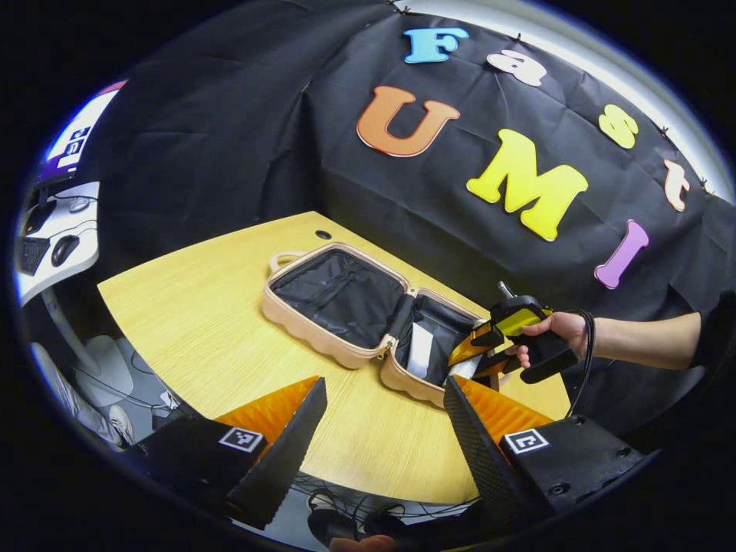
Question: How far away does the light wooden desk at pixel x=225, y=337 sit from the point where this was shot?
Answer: Approximately 288 mm

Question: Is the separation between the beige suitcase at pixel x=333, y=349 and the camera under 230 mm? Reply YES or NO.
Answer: NO

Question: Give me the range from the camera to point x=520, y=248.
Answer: Approximately 630 mm

